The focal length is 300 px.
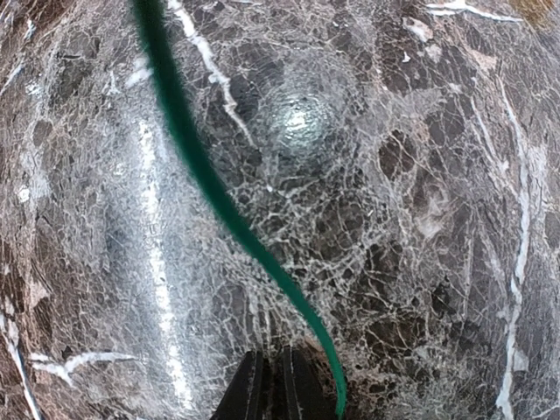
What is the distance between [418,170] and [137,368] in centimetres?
13.4

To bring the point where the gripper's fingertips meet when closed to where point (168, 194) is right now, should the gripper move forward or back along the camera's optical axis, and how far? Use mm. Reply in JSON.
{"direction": "forward", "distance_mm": 18}

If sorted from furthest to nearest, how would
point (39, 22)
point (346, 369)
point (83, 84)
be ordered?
point (39, 22)
point (83, 84)
point (346, 369)

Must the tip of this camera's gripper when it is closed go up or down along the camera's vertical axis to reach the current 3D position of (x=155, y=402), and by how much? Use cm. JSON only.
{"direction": "down", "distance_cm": 2.5}

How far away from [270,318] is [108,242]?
0.072 meters

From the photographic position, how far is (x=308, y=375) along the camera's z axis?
0.075 meters

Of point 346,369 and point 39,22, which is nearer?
point 346,369

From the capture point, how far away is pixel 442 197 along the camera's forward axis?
0.328 ft

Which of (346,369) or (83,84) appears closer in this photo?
(346,369)

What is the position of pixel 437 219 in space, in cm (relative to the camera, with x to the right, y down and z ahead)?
(6.1, 0.3, 9.9)

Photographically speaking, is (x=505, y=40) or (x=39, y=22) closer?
(x=505, y=40)

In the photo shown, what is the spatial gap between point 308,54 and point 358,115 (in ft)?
0.116

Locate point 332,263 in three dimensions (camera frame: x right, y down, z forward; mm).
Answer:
(21, 18, 101)

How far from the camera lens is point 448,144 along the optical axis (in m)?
0.103

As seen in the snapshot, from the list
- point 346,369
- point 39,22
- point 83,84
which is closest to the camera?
point 346,369

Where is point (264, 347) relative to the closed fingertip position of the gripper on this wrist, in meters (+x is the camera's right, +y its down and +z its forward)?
(-0.003, -0.004, 0.005)

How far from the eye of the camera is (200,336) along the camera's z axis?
10.1 centimetres

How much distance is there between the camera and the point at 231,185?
109 mm

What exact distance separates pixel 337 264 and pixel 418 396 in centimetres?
6.2

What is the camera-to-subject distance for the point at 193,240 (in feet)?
0.352

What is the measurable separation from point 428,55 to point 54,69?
0.665 feet

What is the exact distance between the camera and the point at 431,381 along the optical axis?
0.089m

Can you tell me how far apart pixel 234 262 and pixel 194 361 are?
0.041 m

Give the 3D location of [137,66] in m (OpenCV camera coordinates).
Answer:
(-0.065, -0.070, 0.124)

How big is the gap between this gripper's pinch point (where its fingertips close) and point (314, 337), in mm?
17

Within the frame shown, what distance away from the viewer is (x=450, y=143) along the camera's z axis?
0.338 feet

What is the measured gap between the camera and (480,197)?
9.8 cm
